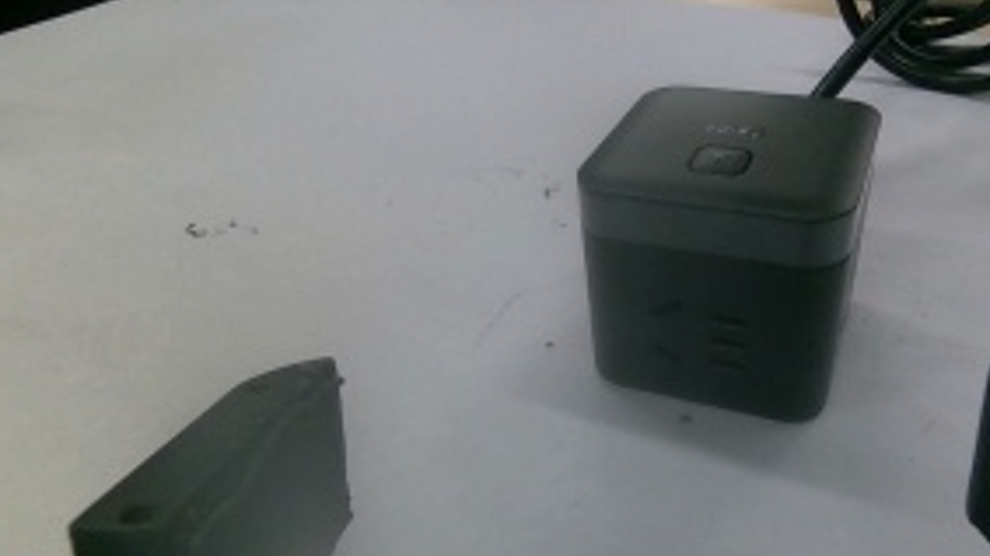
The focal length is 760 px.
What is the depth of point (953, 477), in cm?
16.5
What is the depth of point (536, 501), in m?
0.17
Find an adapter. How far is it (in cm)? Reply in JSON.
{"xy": [722, 180], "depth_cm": 15.7}
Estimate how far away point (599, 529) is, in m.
0.16
